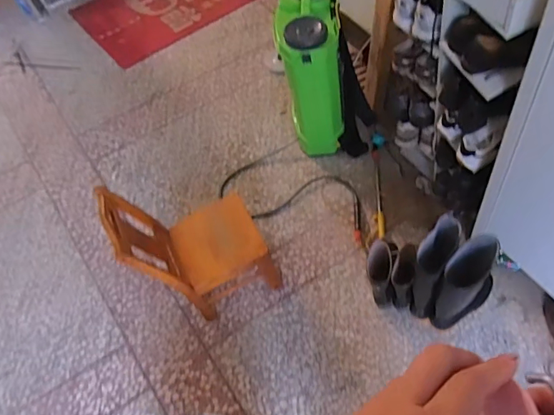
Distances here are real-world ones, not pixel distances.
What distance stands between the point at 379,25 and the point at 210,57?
870mm

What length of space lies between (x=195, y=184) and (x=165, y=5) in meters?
1.104

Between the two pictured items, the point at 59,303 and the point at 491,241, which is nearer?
the point at 491,241

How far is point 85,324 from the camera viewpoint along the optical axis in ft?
4.999

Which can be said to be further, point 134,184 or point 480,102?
point 134,184

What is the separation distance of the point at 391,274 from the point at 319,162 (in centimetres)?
64.2

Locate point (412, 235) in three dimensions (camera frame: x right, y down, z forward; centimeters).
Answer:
(45.2, 9.4, 148.8)

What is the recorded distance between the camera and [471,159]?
120.5cm

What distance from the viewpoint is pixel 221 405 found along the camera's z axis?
1290 mm

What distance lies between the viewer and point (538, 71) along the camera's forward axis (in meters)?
0.863

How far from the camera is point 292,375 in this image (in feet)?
4.219

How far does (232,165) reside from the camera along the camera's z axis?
1808 mm

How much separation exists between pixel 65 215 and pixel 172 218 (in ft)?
1.233

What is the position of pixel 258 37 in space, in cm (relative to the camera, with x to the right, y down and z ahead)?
(-6.5, -74.7, 220.1)

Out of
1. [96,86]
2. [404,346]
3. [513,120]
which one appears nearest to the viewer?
[513,120]

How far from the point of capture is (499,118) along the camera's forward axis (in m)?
1.113

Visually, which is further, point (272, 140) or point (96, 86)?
point (96, 86)

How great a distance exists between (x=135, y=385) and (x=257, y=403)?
0.363 m

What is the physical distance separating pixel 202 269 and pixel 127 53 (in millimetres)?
1279

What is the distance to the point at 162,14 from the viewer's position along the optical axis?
2378 mm

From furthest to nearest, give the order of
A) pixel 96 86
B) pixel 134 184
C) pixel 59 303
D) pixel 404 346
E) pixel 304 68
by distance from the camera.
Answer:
pixel 96 86 → pixel 134 184 → pixel 59 303 → pixel 304 68 → pixel 404 346

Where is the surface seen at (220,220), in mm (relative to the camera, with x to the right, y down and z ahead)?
(-154, 43, 1383)

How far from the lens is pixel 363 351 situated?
4.214 ft
